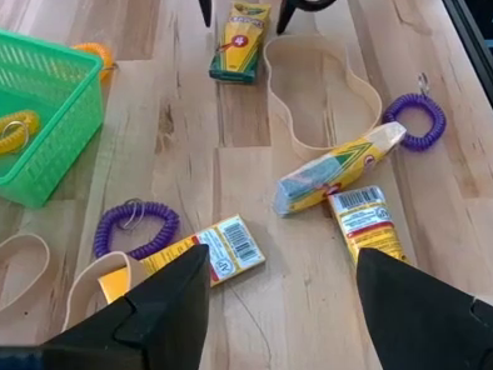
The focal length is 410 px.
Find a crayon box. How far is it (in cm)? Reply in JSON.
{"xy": [365, 220], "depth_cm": 25.4}
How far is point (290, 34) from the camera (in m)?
0.363
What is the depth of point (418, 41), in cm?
37.3
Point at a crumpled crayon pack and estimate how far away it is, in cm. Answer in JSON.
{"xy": [335, 171], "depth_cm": 25.8}
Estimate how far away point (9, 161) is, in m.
0.301
